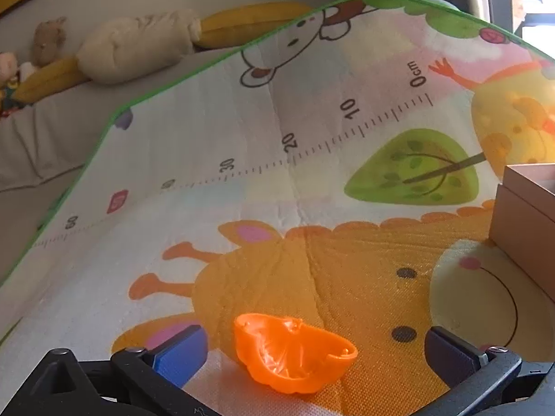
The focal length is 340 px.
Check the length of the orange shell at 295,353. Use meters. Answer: ~0.06 m
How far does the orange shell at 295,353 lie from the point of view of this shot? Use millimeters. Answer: ~159 mm
